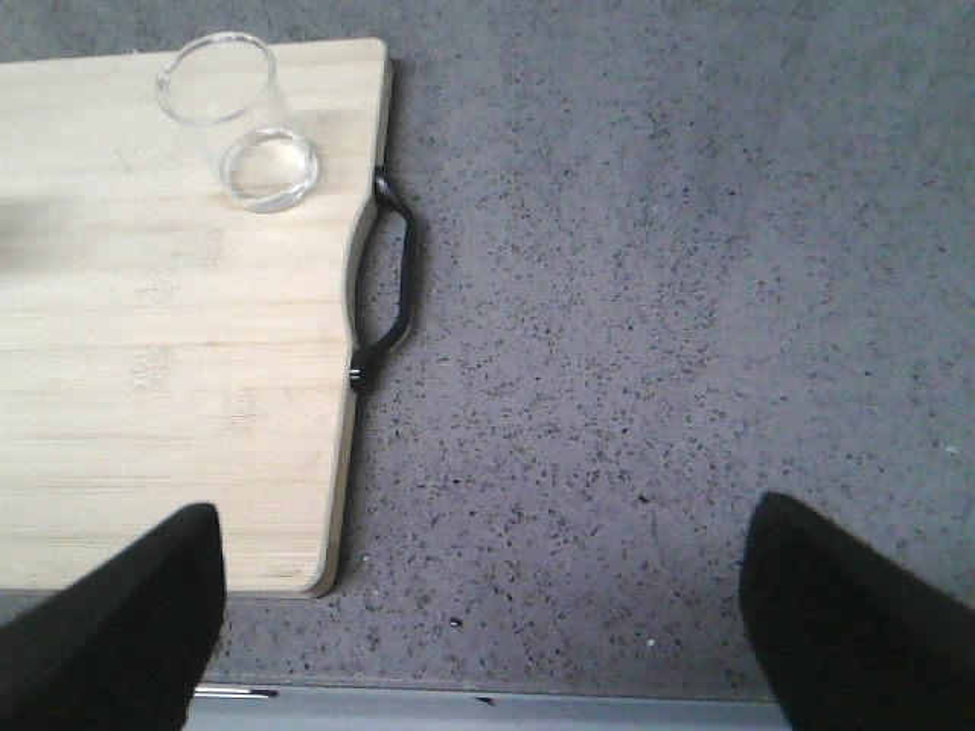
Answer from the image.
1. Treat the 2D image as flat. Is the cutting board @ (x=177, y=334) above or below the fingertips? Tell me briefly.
In the 2D image, the cutting board @ (x=177, y=334) is above the fingertips.
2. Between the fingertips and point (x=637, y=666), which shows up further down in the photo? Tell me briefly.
Point (x=637, y=666) is further down in the photo.
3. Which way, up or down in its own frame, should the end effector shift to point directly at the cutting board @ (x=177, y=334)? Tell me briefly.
It's down in the gripper's frame.
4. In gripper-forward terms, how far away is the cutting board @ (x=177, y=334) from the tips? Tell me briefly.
20.5 centimetres in the pointing direction.
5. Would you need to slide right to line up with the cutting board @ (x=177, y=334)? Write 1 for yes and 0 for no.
0
